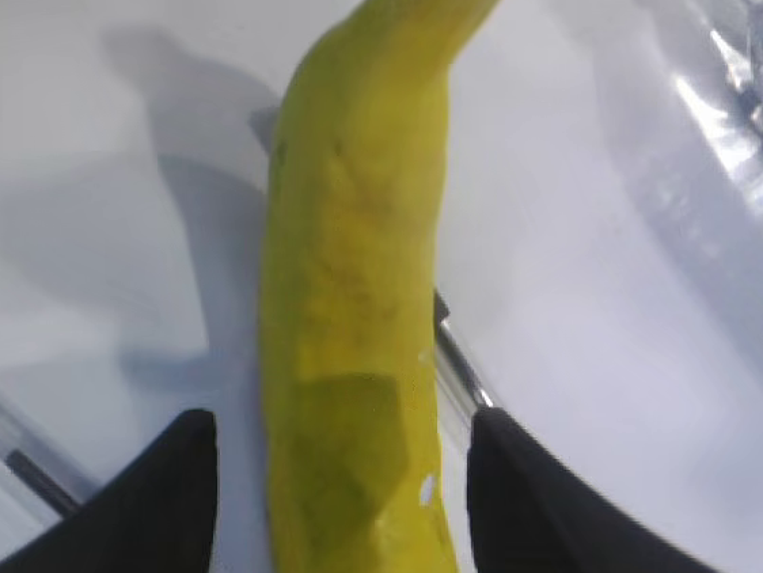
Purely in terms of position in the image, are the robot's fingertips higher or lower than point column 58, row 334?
lower
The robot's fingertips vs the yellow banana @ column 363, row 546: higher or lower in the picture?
higher
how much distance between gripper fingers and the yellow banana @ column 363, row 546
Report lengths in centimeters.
2.4
